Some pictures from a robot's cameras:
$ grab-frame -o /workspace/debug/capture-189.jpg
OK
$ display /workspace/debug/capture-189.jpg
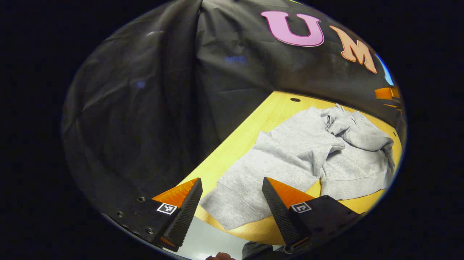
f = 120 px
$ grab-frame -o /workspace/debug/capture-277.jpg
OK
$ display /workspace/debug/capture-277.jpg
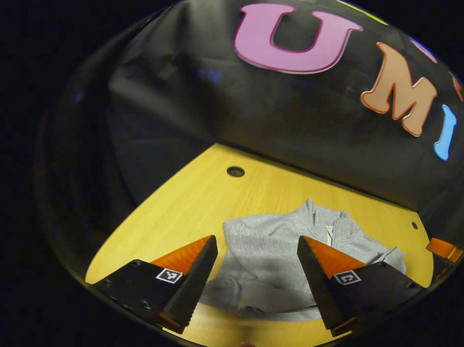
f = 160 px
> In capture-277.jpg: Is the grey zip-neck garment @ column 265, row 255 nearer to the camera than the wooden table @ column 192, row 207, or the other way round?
the grey zip-neck garment
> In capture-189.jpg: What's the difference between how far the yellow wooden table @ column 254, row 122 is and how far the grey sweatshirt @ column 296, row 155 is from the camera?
14.6 centimeters
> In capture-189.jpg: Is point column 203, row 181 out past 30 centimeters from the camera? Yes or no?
no
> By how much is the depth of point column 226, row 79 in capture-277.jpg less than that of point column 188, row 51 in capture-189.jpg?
7.1 centimeters
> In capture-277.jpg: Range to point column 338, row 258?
7.7 centimeters
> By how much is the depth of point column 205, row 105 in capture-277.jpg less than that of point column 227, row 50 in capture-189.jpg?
8.6 centimeters
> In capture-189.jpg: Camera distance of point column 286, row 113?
38.5 centimeters
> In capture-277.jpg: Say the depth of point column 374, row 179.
34.8 centimeters
